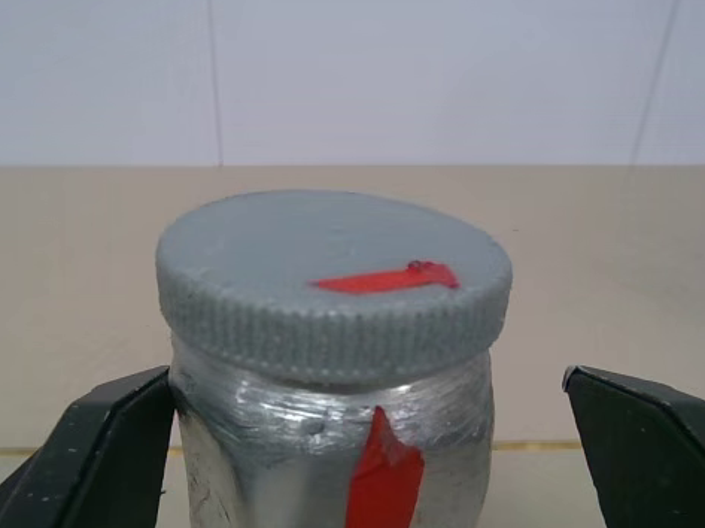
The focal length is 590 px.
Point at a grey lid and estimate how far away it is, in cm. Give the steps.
Pixel: (237, 261)
Edges: (158, 287), (509, 287)
Size in pixels = 509 - 158 = 351 px
Physical size: about 4.7 cm
Depth = focal length * physical size / size in pixels = 590 * 4.7 / 351 = 7.9 cm
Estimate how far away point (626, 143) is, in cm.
58.7
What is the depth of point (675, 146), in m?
0.589
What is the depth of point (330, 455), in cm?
7.3
